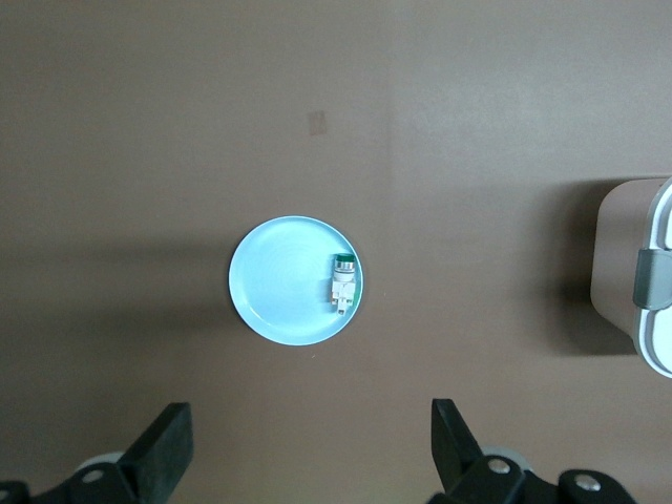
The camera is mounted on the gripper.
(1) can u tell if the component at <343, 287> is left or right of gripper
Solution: Right
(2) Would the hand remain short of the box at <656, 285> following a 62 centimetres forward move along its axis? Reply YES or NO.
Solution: NO
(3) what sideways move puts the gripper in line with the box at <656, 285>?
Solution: 13.3 inches to the right
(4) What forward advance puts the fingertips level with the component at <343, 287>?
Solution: About 15.0 inches
